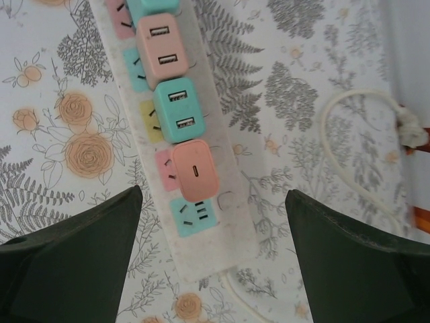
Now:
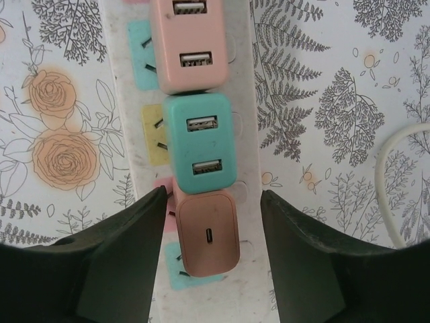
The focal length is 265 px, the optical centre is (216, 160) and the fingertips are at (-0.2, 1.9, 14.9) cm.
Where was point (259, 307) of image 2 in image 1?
[250, 245]
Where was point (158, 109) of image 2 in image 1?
[150, 103]
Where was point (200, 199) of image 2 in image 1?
[185, 145]
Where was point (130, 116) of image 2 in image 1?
[131, 111]
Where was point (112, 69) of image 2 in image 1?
[116, 82]
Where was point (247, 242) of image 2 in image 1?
[230, 192]
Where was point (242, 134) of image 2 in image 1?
[211, 112]
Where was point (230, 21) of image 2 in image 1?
[188, 40]
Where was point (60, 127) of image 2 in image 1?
[82, 132]
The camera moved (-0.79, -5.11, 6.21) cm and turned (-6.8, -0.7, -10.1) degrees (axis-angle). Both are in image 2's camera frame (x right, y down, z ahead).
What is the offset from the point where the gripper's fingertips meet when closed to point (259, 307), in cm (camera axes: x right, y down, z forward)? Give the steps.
Match in image 1: (250, 245)
Lens distortion: small
With the camera's turn undone = (250, 245) rotated by (6.8, 0.7, 10.1) degrees = (240, 216)
Parallax in y = 216 - 307 = -91 px
Pixels from centre = 216 - 160 = 56 px
Depth = (focal length * move down - pixels from centre * move ahead) / parallax = (265 * (-5.11) - 56 * 6.21) / (-91) = (-1354.15 - 347.76) / (-91) = -1701.91 / (-91) = 18.7 cm
Right of the camera = (x - centre x) * depth / focal length = (259 - 216) * 18.7 / 265 = 3.0 cm
Down from the camera = (y - centre y) * depth / focal length = (307 - 160) * 18.7 / 265 = 10.4 cm
From the fingertips = (right, down, depth) - fingertips = (3.0, 10.4, 18.7) - (-0.2, 1.9, 14.9) = (3.2, 8.5, 3.8) cm
Between the fingers? no
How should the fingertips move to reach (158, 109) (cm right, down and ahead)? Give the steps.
Match in image 1: (150, 103)
Lens distortion: small
With the camera's turn undone = (150, 103) rotated by (6.8, 0.7, 10.1) degrees = (165, 58)
Parallax in y = 58 - 109 = -51 px
Pixels from centre = 58 - 160 = -102 px
Depth = (focal length * move down - pixels from centre * move ahead) / parallax = (265 * (-5.11) - (-102) * 6.21) / (-51) = (-1354.15 - (-633.42)) / (-51) = -720.73 / (-51) = 14.1 cm
Right of the camera = (x - centre x) * depth / focal length = (158 - 216) * 14.1 / 265 = -3.1 cm
Down from the camera = (y - centre y) * depth / focal length = (109 - 160) * 14.1 / 265 = -2.7 cm
From the fingertips = (right, down, depth) - fingertips = (-3.1, -2.7, 14.1) - (-0.2, 1.9, 14.9) = (-2.9, -4.6, -0.8) cm
Between the fingers? no
